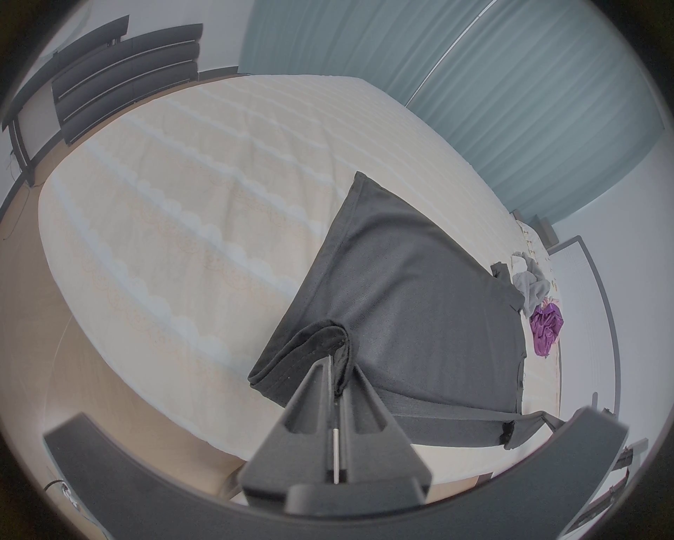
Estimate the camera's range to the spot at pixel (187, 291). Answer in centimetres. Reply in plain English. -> Roughly 12.3 cm.
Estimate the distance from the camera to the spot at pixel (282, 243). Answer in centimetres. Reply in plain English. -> The spot at pixel (282, 243) sits about 17.7 cm away.
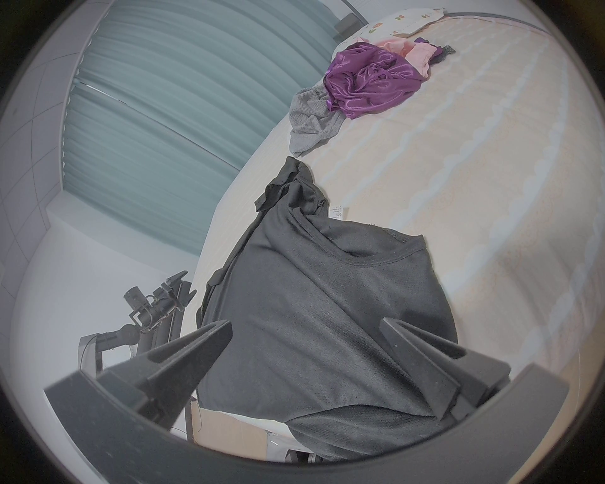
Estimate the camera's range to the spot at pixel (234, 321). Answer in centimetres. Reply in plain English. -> Roughly 29.2 cm.
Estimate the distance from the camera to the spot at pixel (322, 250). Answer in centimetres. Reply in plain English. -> The spot at pixel (322, 250) sits about 20.0 cm away.
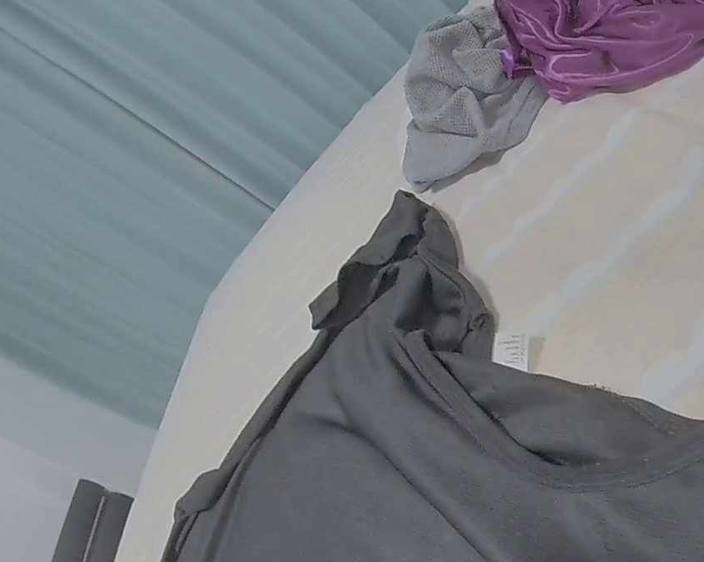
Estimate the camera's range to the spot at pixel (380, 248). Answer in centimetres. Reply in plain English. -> Roughly 37.4 cm.
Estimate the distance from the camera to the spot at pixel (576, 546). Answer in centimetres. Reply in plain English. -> The spot at pixel (576, 546) sits about 12.3 cm away.
